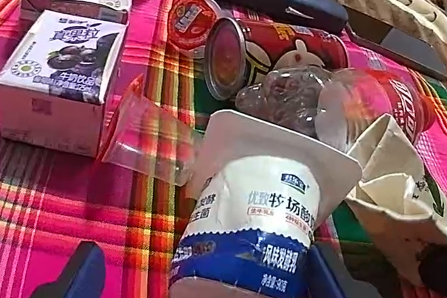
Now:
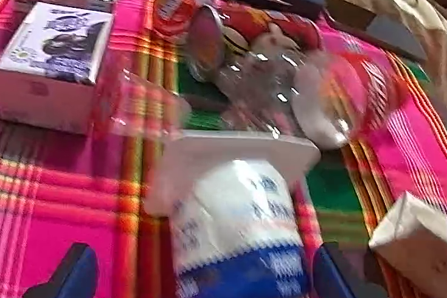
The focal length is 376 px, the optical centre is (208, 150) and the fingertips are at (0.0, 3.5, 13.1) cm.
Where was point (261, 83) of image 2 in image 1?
[285, 103]
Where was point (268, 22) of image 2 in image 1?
[293, 37]
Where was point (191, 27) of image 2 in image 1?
[210, 40]
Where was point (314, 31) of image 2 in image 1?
[340, 48]
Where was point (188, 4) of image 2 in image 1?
[207, 16]
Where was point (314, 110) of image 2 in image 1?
[338, 133]
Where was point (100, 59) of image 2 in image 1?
[111, 73]
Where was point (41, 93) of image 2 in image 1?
[44, 111]
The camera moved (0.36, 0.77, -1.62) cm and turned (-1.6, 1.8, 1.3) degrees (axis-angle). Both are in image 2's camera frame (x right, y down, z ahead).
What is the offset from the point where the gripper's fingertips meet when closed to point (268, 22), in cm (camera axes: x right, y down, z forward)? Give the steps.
Match in image 1: (293, 37)
Lens distortion: too large to triangulate
Estimated depth ≈ 22.7 cm
Right of the camera ≈ 3.8 cm
Down from the camera ≈ -8.1 cm
From the fingertips = (right, down, depth) − fingertips = (3.8, -8.1, 22.7) − (0.0, 3.5, 13.1) = (3.8, -11.6, 9.6) cm
Between the fingers? no
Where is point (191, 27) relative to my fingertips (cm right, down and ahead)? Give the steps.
Match in image 1: (210, 40)
Lens distortion: small
Without the rotation = (210, 40) rotated by (1.6, -1.8, -1.3) degrees = (196, 29)
Shift in x = 196 − 191 = 5 px, too small to triangulate
Estimated depth ≈ 24.1 cm
Right of the camera ≈ -1.1 cm
Down from the camera ≈ -8.2 cm
From the fingertips = (right, down, depth) − fingertips = (-1.1, -8.2, 24.1) − (0.0, 3.5, 13.1) = (-1.1, -11.7, 11.0) cm
Between the fingers? no
